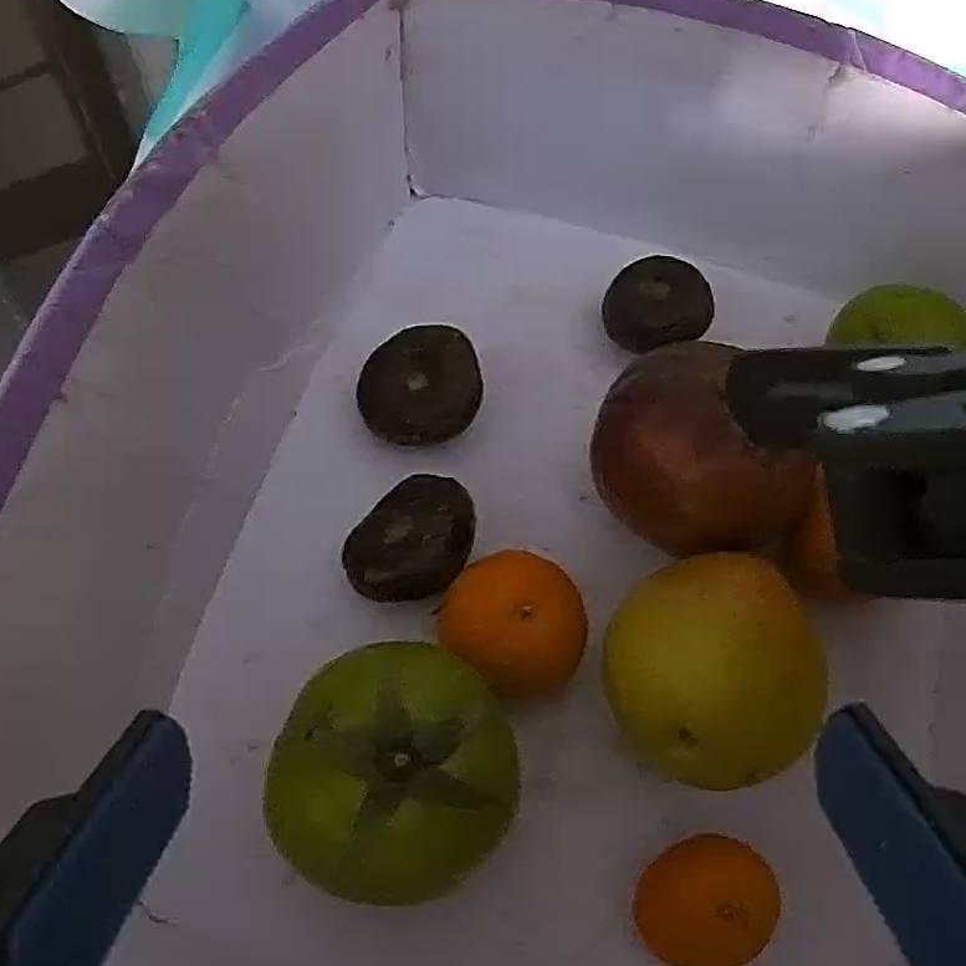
Q1. Wider than 3 in? I mean the dark fruit at pixel (422, 378). True or false?
A1. False

